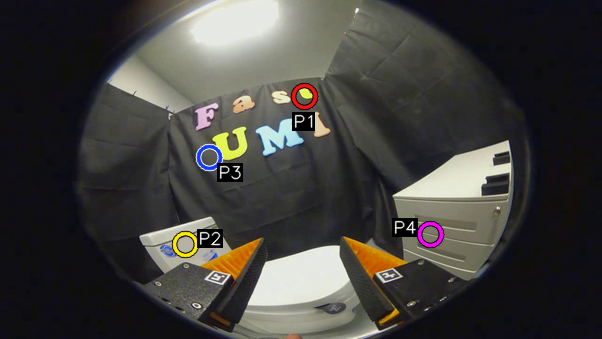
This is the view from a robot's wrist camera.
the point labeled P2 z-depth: 30.3 centimeters
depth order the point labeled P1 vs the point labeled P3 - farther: the point labeled P1
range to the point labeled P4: 26.2 centimeters
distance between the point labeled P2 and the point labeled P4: 66.8 centimeters
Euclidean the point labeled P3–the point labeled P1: 119.5 centimeters
